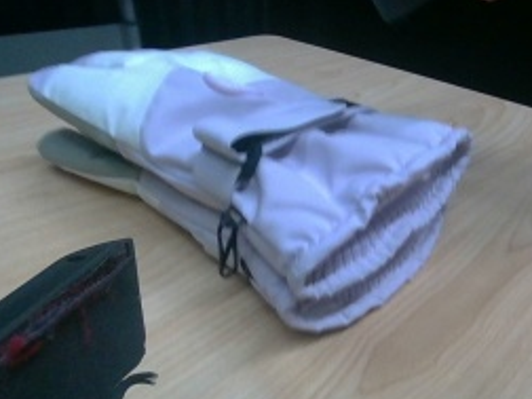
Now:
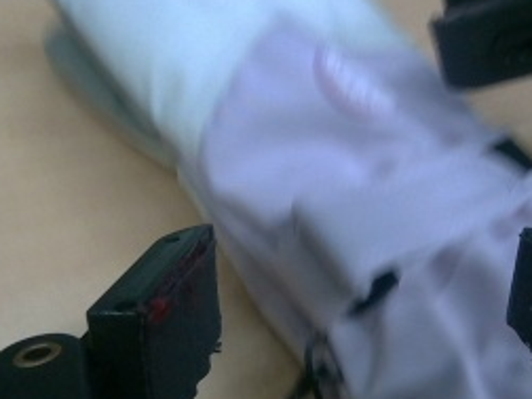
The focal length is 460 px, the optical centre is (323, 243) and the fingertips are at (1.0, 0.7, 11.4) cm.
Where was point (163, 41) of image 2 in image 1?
[111, 93]
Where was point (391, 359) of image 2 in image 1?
[267, 188]
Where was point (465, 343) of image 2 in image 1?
[320, 185]
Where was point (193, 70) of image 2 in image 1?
[131, 101]
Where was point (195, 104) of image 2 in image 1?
[135, 116]
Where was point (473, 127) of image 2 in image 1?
[318, 96]
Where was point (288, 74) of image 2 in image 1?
[189, 88]
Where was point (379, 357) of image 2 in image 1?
[261, 195]
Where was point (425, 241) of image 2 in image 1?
[274, 126]
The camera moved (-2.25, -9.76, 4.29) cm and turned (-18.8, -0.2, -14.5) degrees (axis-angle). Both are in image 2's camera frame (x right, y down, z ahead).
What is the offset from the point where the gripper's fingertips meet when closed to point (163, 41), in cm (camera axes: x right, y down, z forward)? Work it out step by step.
Match in image 1: (111, 93)
Lens distortion: small
Corrected for the turn = (111, 93) rotated by (18.8, 0.2, 14.5) degrees = (144, -164)
Parallax in y = -164 - 41 = -205 px
Pixels from centre = -164 - 243 = -407 px
Depth = (focal length * move down - pixels from centre * move ahead) / parallax = (460 * (-9.76) - (-407) * 4.29) / (-205) = (-4489.6 - (-1746.03)) / (-205) = -2743.57 / (-205) = 13.4 cm
Right of the camera = (x - centre x) * depth / focal length = (163 - 323) * 13.4 / 460 = -4.7 cm
Down from the camera = (y - centre y) * depth / focal length = (41 - 243) * 13.4 / 460 = -5.9 cm
Offset = (right, down, depth) - fingertips = (-4.7, -5.9, 13.4) - (1.0, 0.7, 11.4) = (-5.7, -6.6, 2.0) cm
Between the fingers? no
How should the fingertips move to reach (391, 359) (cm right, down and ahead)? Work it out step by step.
Match in image 1: (267, 188)
Lens distortion: small
Corrected for the turn = (267, 188) rotated by (18.8, 0.2, 14.5) degrees = (300, 10)
Parallax in y = 10 - 359 = -349 px
Pixels from centre = 10 - 243 = -233 px
Depth = (focal length * move down - pixels from centre * move ahead) / parallax = (460 * (-9.76) - (-233) * 4.29) / (-349) = (-4489.6 - (-999.57)) / (-349) = -3490.03 / (-349) = 10.0 cm
Right of the camera = (x - centre x) * depth / focal length = (391 - 323) * 10.0 / 460 = 1.5 cm
Down from the camera = (y - centre y) * depth / focal length = (359 - 243) * 10.0 / 460 = 2.5 cm
Offset = (right, down, depth) - fingertips = (1.5, 2.5, 10.0) - (1.0, 0.7, 11.4) = (0.5, 1.8, -1.4) cm
Between the fingers? maybe
